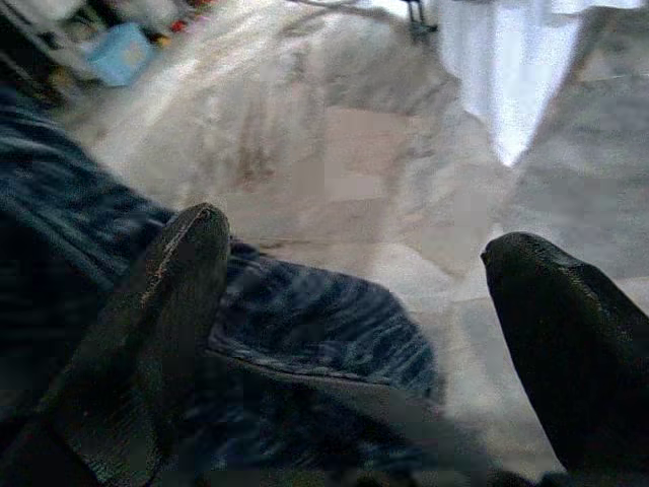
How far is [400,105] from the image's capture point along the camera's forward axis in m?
1.080

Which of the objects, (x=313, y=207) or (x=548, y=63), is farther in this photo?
(x=313, y=207)

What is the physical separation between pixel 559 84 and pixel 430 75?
0.416 meters

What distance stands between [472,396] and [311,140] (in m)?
0.767

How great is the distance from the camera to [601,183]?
0.769 m

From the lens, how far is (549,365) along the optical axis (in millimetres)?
75

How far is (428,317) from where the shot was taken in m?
0.754

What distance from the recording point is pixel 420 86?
1.088 m

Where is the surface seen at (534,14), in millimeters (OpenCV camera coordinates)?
(332, -352, 647)

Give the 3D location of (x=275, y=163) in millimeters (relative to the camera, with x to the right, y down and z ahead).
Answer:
(-137, -209, 1154)

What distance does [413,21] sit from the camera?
45.04 inches

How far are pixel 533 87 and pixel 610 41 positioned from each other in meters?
0.344

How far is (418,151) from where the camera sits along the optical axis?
96.8 cm

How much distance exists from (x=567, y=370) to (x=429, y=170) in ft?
2.929

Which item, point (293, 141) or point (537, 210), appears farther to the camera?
point (293, 141)

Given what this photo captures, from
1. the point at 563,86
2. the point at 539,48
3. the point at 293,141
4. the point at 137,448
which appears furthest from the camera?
the point at 293,141

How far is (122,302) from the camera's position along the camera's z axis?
0.065m

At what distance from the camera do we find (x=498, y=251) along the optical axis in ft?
0.324

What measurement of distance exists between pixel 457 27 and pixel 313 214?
494 millimetres

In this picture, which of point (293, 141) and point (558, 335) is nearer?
point (558, 335)

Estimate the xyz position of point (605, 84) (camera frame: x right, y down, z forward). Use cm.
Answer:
(59.0, -32.2, 86.0)

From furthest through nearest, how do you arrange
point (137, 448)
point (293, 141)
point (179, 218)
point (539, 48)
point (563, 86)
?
point (293, 141) → point (563, 86) → point (539, 48) → point (179, 218) → point (137, 448)

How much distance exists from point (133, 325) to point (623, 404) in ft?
0.239
